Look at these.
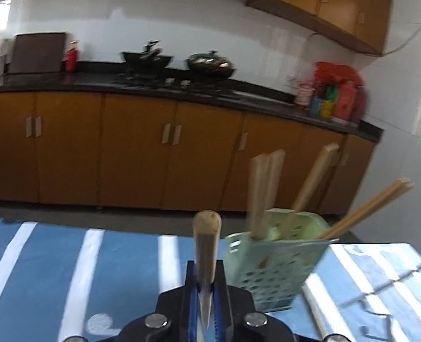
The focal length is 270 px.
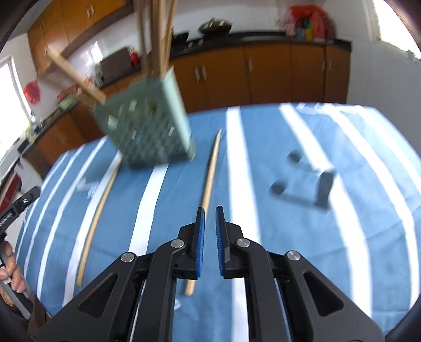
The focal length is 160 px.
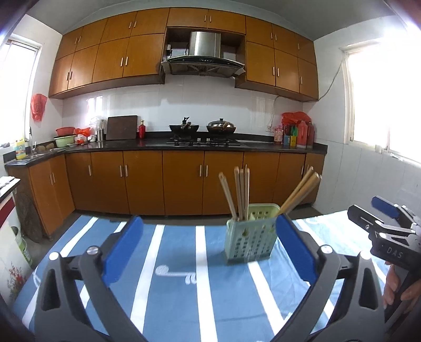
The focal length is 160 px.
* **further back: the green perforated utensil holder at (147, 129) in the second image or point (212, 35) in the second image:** point (212, 35) in the second image
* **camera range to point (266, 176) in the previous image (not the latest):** 215 millimeters
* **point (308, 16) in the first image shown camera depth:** 1560 millimeters
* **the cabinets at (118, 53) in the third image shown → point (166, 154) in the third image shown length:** 1322 millimeters
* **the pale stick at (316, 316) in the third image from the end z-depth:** 356 millimeters
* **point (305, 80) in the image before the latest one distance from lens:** 1141 millimeters
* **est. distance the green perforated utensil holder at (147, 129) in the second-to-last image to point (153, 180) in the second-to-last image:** 84 millimeters
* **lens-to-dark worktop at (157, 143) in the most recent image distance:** 1520 millimeters
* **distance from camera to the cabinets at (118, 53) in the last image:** 1196 millimeters
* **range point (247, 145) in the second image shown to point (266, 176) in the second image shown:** 75 millimeters
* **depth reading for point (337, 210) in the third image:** 1471 millimeters
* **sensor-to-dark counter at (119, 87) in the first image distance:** 1250 millimeters
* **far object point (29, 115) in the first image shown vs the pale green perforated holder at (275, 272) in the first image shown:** point (29, 115) in the first image shown
